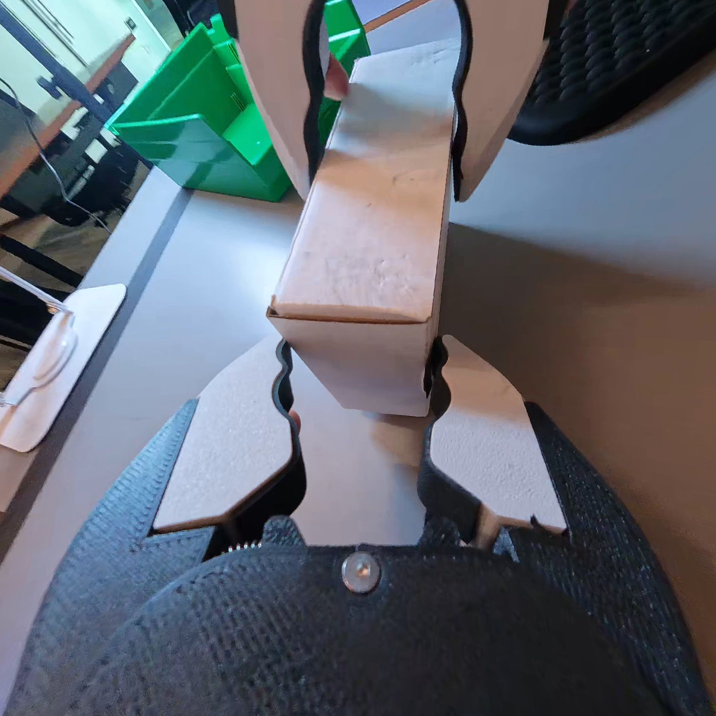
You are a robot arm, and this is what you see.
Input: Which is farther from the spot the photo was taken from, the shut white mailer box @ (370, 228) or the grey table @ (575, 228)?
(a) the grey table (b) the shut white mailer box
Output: a
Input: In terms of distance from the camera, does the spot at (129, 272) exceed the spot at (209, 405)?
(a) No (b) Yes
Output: b
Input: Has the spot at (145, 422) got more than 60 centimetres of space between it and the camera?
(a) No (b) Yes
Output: a
